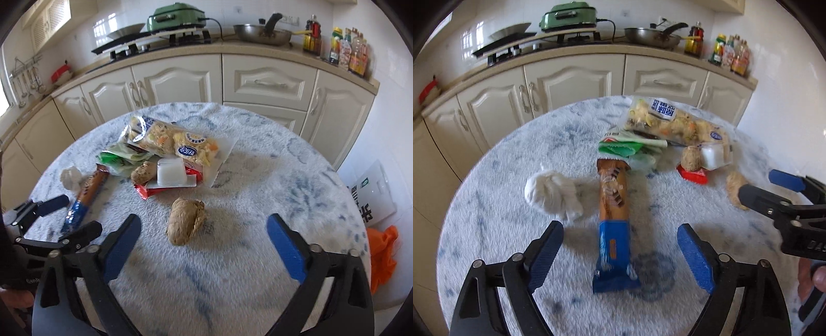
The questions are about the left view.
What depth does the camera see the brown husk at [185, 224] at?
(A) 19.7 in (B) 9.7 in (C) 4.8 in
C

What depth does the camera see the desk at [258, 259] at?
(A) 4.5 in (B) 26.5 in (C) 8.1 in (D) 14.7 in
A

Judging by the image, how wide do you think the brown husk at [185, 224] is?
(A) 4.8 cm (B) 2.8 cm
B

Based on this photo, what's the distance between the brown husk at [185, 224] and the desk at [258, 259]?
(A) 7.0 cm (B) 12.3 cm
A

